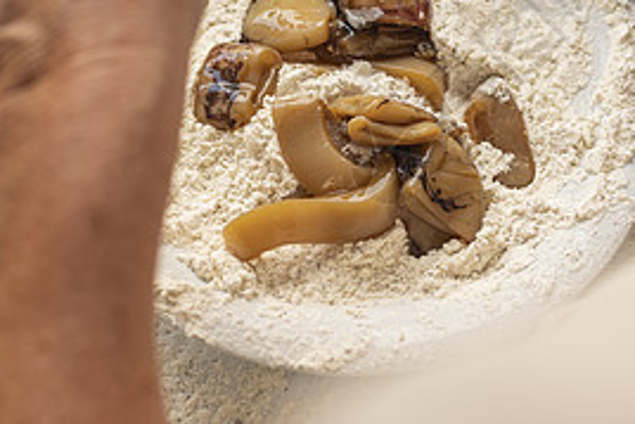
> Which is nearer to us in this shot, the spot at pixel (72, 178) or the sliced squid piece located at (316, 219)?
The spot at pixel (72, 178) is closest.
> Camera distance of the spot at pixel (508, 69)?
76.2 cm, roughly.
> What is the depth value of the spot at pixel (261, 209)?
Around 69.7 cm.
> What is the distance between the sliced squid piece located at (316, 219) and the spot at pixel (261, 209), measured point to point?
Roughly 2.2 cm in a straight line.
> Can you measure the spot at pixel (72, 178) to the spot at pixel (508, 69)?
My estimate is 28.9 cm.
